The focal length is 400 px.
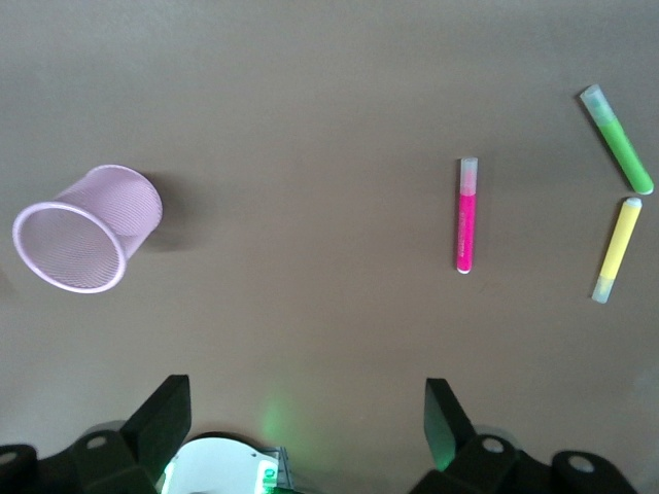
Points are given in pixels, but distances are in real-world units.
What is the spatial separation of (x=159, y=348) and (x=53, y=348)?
14.3 centimetres

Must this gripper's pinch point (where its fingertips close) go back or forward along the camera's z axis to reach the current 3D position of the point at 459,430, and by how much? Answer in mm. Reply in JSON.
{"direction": "back", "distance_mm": 49}

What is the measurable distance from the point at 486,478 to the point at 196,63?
368 mm

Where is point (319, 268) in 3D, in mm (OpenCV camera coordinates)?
(-14, 19, 456)

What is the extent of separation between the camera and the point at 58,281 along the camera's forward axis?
0.354 m

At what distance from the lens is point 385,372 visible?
1.787ft

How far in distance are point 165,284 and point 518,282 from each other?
416 millimetres

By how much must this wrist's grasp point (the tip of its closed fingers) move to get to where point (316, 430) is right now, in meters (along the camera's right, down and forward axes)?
(-0.014, 0.215, 0.451)

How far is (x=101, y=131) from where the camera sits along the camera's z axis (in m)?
0.377

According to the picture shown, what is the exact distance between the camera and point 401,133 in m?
0.376

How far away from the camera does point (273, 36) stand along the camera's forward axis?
0.334 metres

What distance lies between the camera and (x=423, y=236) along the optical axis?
0.434 meters

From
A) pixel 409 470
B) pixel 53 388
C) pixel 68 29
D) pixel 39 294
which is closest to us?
pixel 68 29

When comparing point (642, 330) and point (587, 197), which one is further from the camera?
point (642, 330)

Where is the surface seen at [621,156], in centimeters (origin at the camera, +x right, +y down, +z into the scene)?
(27.7, -9.1, 37.9)

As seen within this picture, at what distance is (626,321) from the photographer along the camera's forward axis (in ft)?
1.627

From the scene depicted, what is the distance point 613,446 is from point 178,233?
725 millimetres

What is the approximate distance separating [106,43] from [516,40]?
13.72 inches

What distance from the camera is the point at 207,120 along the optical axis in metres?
0.371

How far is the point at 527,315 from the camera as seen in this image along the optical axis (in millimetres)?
491

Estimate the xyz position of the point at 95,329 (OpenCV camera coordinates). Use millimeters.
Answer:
(-306, 101, 511)

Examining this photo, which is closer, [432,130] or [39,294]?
[432,130]

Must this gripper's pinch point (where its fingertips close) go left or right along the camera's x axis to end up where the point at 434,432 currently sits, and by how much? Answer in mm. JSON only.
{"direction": "right", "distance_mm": 45}

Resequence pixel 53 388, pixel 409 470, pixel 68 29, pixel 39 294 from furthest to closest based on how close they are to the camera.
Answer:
pixel 409 470 → pixel 53 388 → pixel 39 294 → pixel 68 29

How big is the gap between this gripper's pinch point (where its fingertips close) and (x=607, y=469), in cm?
10.4

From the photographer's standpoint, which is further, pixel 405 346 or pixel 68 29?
pixel 405 346

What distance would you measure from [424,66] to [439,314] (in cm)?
28.4
